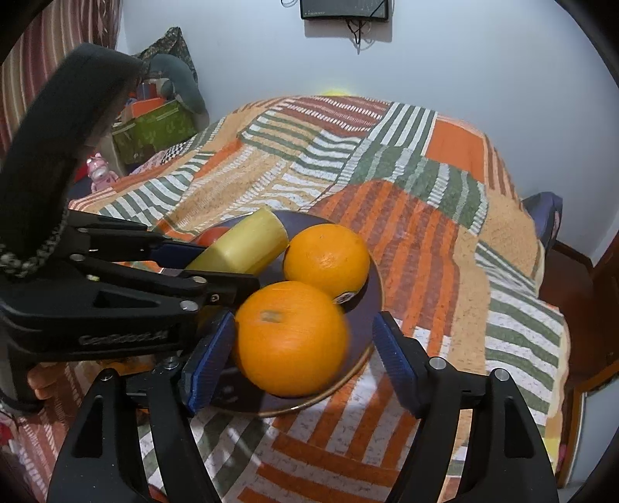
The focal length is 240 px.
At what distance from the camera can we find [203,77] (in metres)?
1.081

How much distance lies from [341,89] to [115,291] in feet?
4.047

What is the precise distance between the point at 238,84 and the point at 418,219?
135.2cm

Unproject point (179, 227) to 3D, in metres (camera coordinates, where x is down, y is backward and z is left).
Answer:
(-0.037, -0.269, 0.154)

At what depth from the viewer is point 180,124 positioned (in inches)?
47.73

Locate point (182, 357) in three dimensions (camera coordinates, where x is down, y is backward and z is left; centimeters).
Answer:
(3.7, -7.4, 4.4)

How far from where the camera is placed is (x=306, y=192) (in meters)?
0.299

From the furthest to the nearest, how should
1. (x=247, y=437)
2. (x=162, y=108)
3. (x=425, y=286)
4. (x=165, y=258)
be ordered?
(x=162, y=108) > (x=425, y=286) > (x=165, y=258) > (x=247, y=437)

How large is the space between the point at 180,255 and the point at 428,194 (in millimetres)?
278

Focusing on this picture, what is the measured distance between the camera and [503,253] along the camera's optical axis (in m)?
0.236

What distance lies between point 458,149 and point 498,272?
249 millimetres

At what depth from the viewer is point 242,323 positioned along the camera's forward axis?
0.120 m

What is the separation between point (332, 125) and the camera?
1.258 ft

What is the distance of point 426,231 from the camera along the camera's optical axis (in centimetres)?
24.9

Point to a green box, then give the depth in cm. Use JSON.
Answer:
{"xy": [155, 128], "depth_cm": 105.6}

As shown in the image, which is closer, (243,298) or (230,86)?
(243,298)

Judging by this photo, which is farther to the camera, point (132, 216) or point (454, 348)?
point (132, 216)

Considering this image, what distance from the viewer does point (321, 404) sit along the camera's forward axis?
12.4 cm
